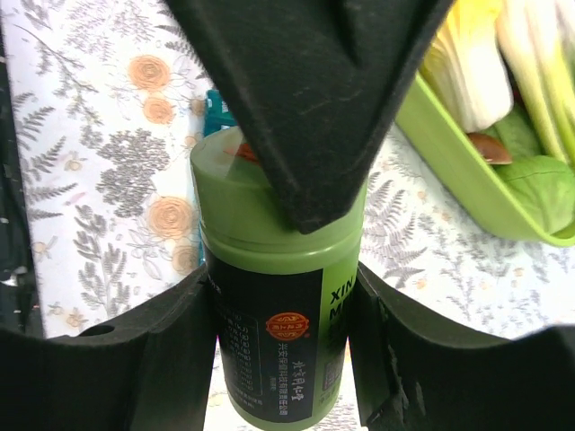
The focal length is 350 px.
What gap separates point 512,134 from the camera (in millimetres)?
429

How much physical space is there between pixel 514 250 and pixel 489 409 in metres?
0.49

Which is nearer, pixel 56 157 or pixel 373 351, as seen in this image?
pixel 373 351

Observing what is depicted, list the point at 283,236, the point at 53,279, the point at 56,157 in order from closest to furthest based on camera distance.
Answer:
the point at 283,236 < the point at 53,279 < the point at 56,157

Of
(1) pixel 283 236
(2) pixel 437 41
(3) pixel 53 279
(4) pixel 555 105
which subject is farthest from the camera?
(4) pixel 555 105

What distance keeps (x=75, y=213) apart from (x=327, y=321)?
266 mm

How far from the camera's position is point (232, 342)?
0.369 feet

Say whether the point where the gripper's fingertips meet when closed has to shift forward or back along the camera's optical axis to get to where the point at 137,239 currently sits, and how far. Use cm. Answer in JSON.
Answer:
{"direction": "forward", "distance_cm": 15.3}

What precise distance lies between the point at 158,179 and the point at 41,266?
0.12 m

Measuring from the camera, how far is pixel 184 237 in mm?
316

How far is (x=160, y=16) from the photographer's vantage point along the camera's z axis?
361 mm

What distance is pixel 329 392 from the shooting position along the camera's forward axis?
129mm

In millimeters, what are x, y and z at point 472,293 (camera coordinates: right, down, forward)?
(220, 88, 419)

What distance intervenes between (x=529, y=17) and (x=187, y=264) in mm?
420

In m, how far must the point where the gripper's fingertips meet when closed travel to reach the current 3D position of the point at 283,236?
0.07

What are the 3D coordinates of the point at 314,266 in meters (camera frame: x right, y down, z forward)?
(0.007, 0.012, 0.090)

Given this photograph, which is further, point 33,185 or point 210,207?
point 33,185

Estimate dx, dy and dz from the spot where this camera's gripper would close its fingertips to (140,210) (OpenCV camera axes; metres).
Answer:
(-0.128, -0.027, 0.159)

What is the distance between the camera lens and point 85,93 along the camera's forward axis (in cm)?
31.6

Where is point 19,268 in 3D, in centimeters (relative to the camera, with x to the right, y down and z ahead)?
(-20.7, 3.7, 26.9)

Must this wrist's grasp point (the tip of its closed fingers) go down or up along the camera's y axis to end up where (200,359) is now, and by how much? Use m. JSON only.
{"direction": "down", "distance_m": 0.024}

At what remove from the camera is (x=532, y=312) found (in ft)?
1.47

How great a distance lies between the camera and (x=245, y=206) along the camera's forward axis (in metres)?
0.08

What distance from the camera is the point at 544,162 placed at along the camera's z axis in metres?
0.39

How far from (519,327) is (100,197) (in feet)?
1.61

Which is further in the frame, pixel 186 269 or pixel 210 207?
pixel 186 269

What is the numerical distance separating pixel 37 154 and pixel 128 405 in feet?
0.99
